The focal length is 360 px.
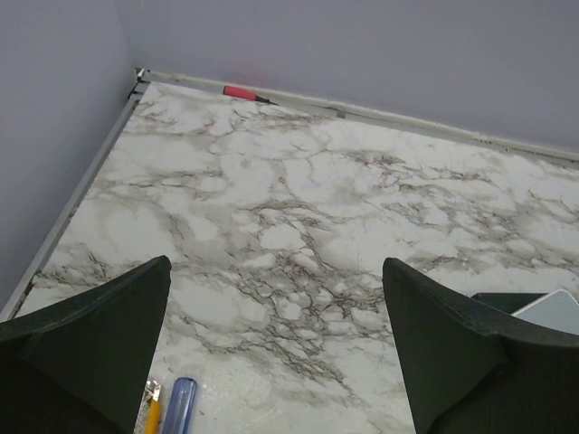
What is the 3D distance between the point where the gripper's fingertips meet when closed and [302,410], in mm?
276

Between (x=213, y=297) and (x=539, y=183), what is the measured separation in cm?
54.6

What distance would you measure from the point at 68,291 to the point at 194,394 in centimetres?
18.7

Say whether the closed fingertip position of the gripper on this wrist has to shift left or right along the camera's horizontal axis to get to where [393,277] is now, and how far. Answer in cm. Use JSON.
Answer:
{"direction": "right", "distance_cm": 4.5}

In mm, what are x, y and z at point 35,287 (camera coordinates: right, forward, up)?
(-290, 395, -74)

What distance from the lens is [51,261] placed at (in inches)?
16.22

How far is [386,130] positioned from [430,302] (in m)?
0.54

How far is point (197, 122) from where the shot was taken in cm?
55.5

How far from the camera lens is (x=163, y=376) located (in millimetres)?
362

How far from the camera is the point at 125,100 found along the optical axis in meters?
0.60

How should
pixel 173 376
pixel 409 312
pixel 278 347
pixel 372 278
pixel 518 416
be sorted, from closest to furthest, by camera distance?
pixel 518 416 < pixel 409 312 < pixel 173 376 < pixel 278 347 < pixel 372 278

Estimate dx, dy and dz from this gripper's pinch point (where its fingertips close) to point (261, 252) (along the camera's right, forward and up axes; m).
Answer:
(-0.032, 0.301, -0.021)

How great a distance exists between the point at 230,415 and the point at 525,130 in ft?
2.13

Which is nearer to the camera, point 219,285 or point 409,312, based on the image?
point 409,312

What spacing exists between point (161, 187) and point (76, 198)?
0.362ft

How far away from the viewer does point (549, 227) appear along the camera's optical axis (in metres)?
0.53

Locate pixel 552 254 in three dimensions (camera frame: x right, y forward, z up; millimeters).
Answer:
(373, 504, -48)

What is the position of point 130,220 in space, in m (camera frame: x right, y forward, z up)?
(-0.207, 0.452, 0.002)

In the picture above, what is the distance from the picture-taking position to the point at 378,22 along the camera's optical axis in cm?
50.2

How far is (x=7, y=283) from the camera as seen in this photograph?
0.41 m

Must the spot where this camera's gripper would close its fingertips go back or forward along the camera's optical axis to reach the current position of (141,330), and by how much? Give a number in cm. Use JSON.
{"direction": "back", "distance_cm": 2.9}

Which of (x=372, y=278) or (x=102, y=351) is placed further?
(x=372, y=278)

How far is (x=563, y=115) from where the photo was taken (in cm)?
58.2

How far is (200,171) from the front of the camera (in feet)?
1.66

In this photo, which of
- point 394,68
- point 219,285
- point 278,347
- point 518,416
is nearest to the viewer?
point 518,416
